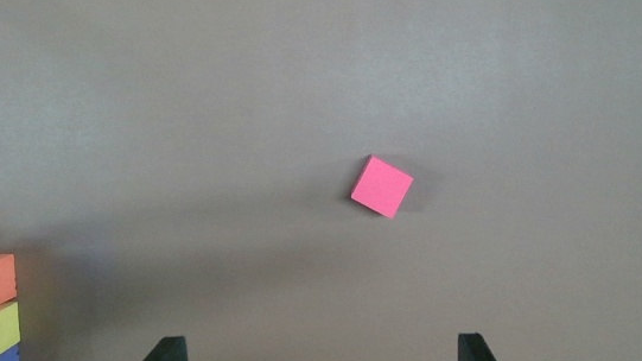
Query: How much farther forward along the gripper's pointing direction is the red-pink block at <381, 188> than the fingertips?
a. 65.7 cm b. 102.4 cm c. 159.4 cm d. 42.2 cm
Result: d.
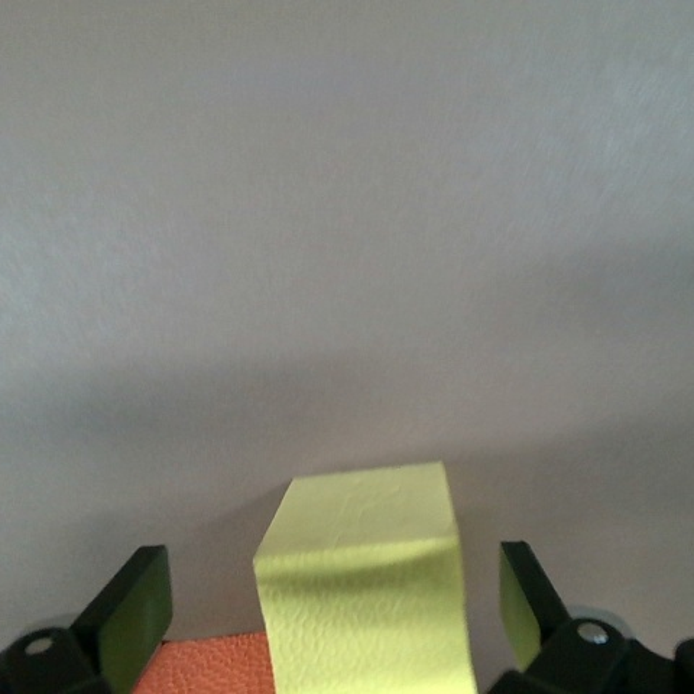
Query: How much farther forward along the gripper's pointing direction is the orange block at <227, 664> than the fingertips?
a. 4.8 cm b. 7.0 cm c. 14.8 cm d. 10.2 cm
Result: a.
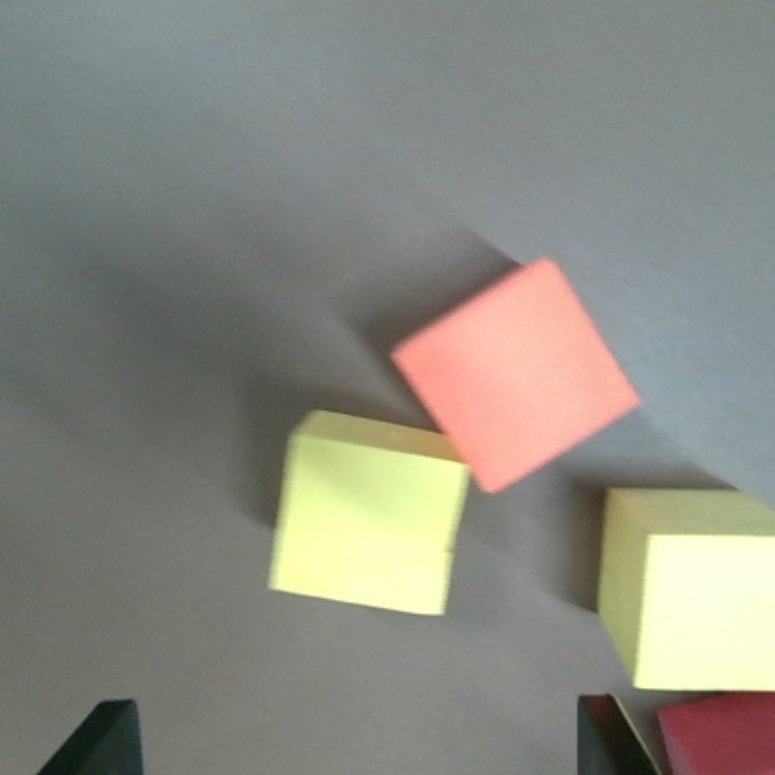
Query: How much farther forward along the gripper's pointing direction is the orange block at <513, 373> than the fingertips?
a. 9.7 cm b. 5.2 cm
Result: a.
